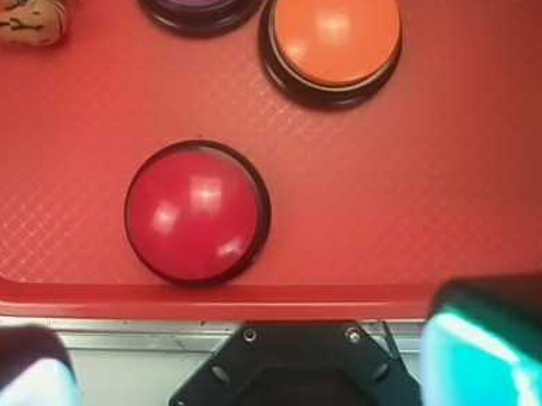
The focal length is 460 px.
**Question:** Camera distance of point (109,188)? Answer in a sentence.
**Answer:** The camera is 0.287 m from point (109,188).

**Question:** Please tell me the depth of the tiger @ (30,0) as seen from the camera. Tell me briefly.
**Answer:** 0.271 m from the camera.

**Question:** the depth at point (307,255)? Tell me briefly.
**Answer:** About 0.291 m.

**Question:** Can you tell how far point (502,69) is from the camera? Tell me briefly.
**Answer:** 0.301 m.

